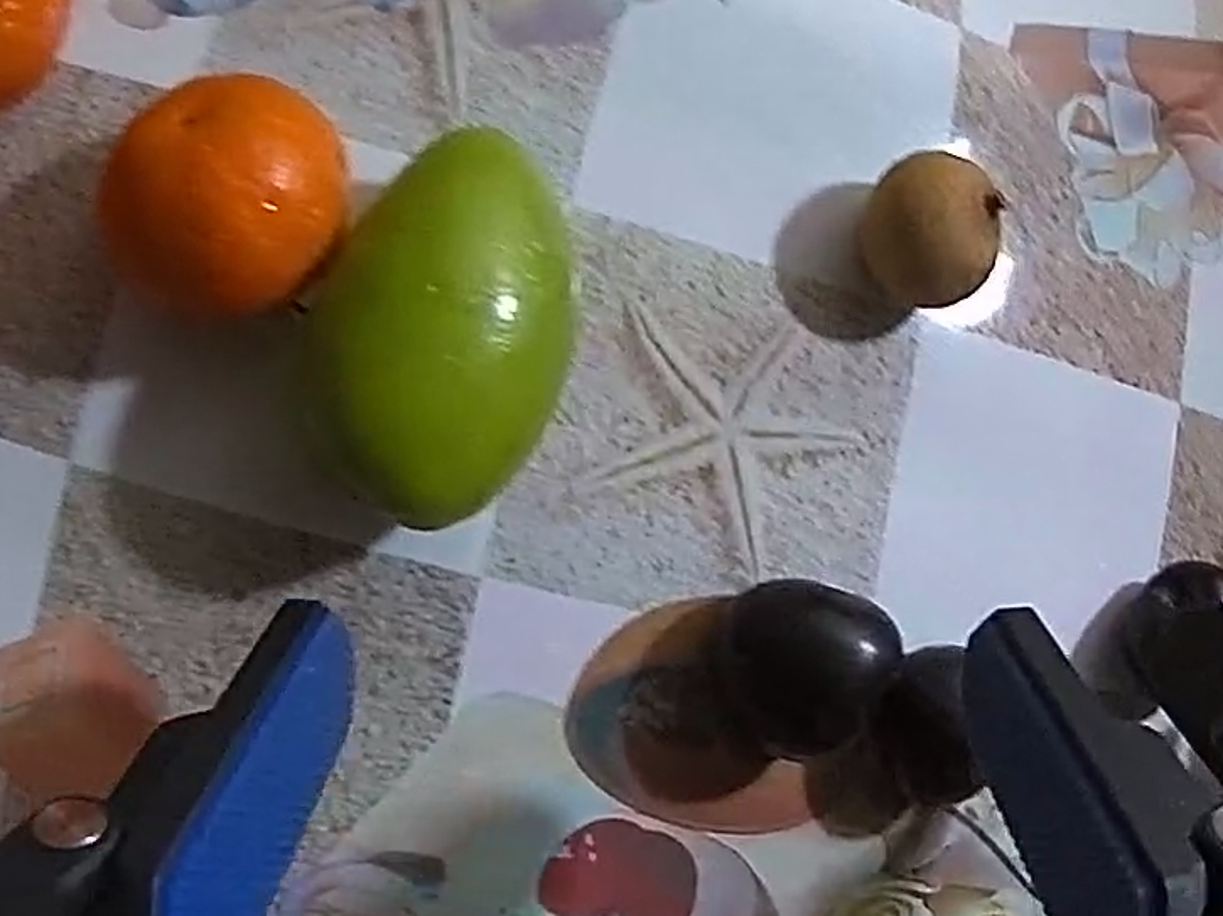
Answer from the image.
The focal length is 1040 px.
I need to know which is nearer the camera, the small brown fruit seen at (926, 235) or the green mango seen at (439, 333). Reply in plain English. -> The small brown fruit seen at (926, 235) and the green mango seen at (439, 333) differ in depth, and the closer of them is the green mango.
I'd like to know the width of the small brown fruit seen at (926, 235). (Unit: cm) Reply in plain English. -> The width across the small brown fruit seen at (926, 235) works out to 2.6 centimetres.
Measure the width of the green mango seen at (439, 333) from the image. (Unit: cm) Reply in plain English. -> The estimated width of the green mango seen at (439, 333) is 3.4 centimetres.
